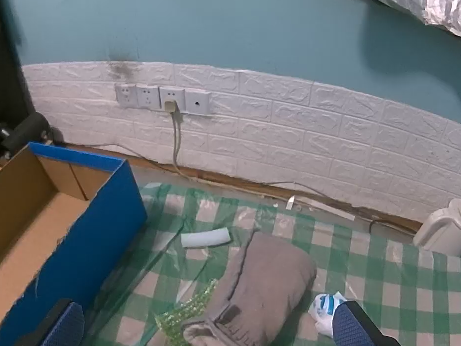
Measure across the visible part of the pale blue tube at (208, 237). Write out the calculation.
Physical size ~ 6.8 cm
Edges: (180, 242), (229, 235)
Size in pixels = sqrt((229 - 180)**2 + (242 - 235)**2) = 49 px
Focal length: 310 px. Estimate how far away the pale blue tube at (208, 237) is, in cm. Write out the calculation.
Distance = focal length * physical size / size in pixels = 310 * 6.8 / 49 = 43.0 cm
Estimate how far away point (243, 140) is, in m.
0.909
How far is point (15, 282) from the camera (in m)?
0.393
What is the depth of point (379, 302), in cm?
36.5
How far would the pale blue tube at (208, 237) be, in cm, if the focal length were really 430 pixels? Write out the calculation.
Distance = focal length * physical size / size in pixels = 430 * 6.8 / 49 = 59.7 cm
